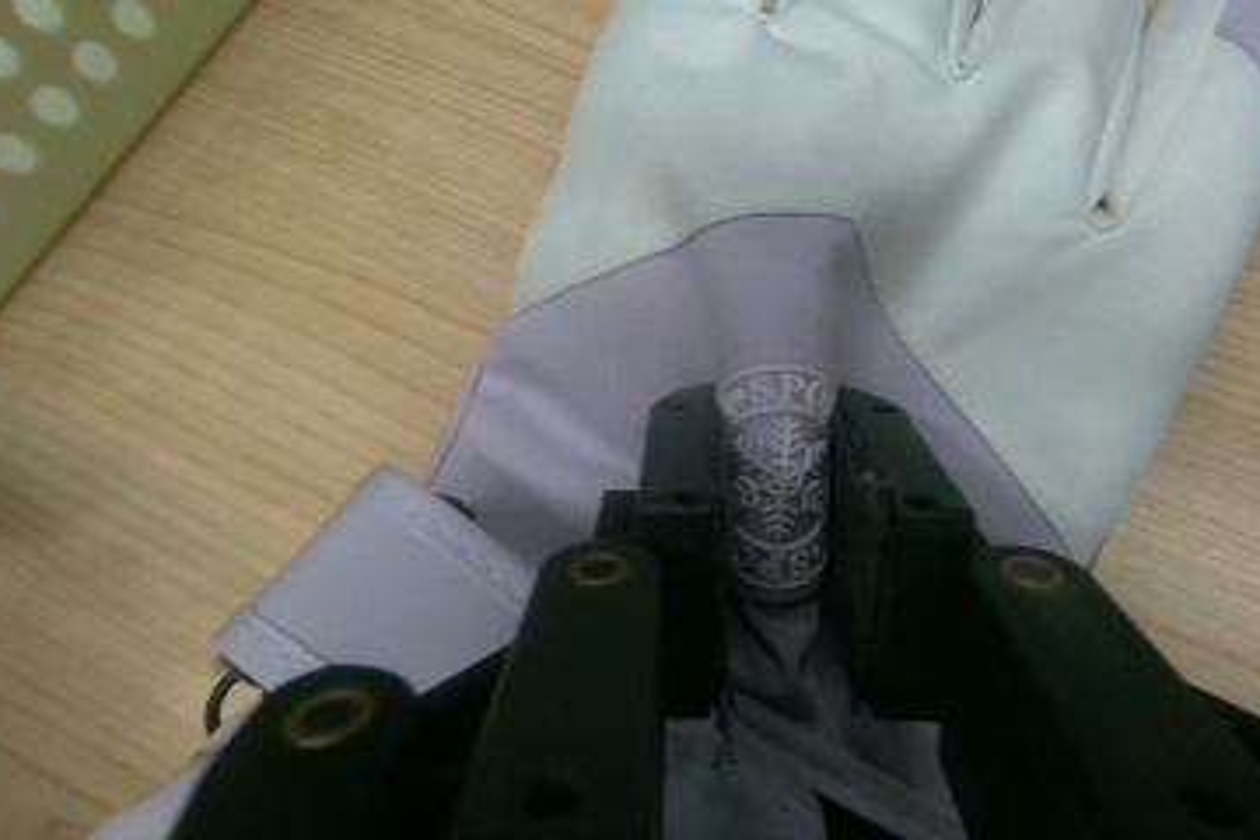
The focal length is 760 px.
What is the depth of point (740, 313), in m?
0.100
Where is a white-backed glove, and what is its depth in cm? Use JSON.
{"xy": [915, 197], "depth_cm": 12.1}
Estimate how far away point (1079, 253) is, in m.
0.116
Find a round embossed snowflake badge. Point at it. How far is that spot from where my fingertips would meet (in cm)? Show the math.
Where the fingertips would meet: at (755, 463), depth ≈ 11.2 cm
Round embossed snowflake badge: at (775, 397), depth ≈ 9.4 cm
Ahead = object depth − fingertip depth = 9.4 − 11.2 = -1.8 cm
Right of the fingertips ≈ 0.1 cm
Down from the fingertips ≈ -0.9 cm
Total distance = √(ahead² + right² + down²) = √((-1.8)² + 0.1² + (-0.9)²) = 2.0 cm
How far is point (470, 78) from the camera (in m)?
0.203
